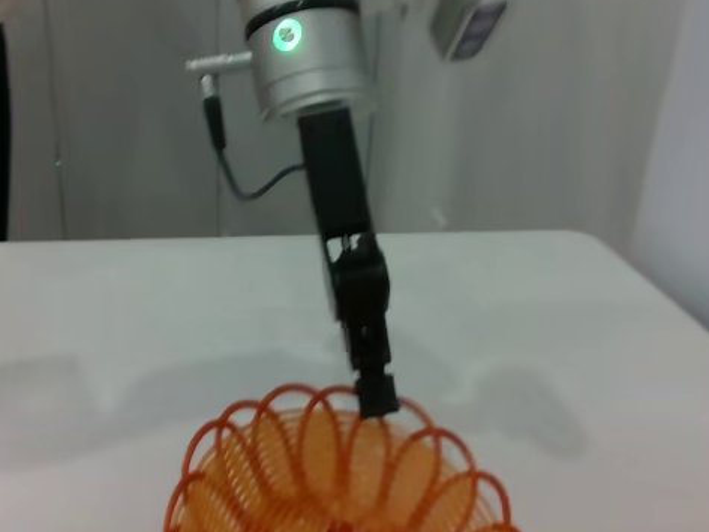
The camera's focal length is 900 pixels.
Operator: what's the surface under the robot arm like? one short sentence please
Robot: it's a plain white tabletop with a rounded corner.
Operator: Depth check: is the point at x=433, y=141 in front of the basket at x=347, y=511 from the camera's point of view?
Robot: no
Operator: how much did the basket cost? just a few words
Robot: can't tell from the photo
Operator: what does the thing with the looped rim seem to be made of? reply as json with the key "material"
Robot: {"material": "plastic"}
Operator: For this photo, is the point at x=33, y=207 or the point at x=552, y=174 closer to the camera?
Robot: the point at x=552, y=174
